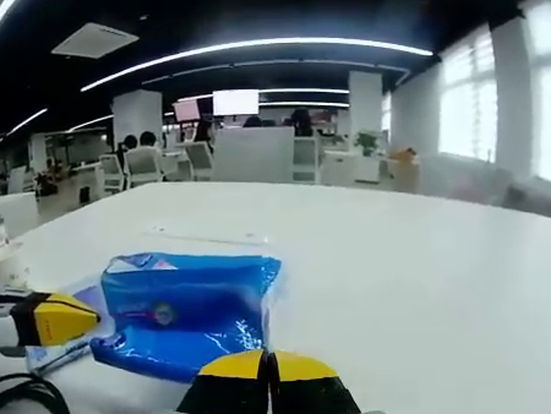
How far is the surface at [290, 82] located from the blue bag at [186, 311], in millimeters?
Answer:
~5618 millimeters
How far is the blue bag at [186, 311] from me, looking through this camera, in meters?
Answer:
~0.142 meters
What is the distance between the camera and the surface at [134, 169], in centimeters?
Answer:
~282.2 centimeters
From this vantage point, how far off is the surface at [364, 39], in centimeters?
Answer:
~339.4 centimeters
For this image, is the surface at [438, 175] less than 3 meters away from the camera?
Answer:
yes
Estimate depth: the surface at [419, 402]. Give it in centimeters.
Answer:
~14.3 centimeters
